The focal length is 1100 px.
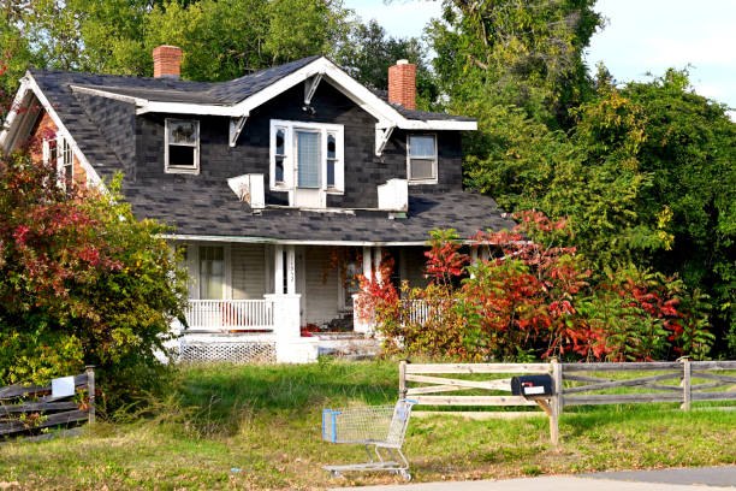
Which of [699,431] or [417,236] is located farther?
[417,236]

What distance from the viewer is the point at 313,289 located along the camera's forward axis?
101 feet

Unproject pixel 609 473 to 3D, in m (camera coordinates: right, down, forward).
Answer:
(3.14, 2.97, 14.27)

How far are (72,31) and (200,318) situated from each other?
27.6 m

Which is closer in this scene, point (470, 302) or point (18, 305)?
point (18, 305)

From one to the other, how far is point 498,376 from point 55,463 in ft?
36.6

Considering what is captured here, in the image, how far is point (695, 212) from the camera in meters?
32.2

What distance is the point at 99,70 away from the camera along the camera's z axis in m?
47.8

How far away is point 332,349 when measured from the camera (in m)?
27.1

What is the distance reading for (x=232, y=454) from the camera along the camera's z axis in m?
15.0

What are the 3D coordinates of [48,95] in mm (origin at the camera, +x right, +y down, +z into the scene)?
(-9214, -4321, 31641)

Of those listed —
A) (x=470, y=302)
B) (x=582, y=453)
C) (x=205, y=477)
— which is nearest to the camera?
(x=205, y=477)

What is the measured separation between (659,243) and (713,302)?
14.4 feet

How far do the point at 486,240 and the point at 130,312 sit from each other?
14.0 metres

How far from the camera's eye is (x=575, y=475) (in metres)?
14.1

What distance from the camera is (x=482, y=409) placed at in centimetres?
1883

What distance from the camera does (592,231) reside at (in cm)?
3072

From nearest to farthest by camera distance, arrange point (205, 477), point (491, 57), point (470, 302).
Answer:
1. point (205, 477)
2. point (470, 302)
3. point (491, 57)

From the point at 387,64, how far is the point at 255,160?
2465cm

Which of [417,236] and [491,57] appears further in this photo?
[491,57]

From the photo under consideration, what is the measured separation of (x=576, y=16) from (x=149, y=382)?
1357 inches

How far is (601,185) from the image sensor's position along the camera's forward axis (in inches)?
1216

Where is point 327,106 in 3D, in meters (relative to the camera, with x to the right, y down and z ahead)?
(-1.14, -3.93, 31.00)
